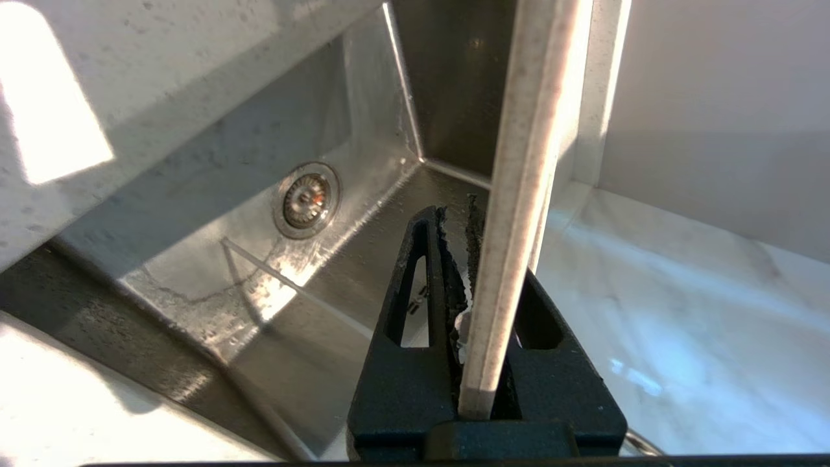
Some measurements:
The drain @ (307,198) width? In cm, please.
11 centimeters

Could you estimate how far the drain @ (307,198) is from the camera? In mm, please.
597 millimeters

